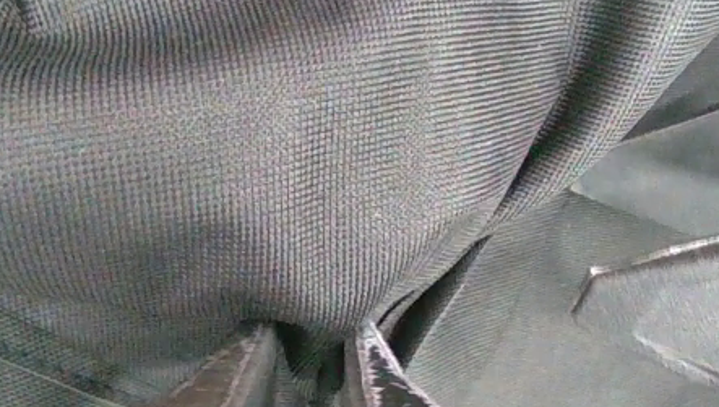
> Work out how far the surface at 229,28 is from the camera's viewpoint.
11.6 centimetres from the camera.
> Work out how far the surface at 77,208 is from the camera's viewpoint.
10.6 centimetres from the camera.
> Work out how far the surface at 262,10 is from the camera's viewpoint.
11.8 centimetres from the camera.
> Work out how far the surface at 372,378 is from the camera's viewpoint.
10.4 centimetres from the camera.
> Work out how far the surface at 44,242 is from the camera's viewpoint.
10.8 centimetres from the camera.
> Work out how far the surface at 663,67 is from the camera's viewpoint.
14.0 centimetres from the camera.
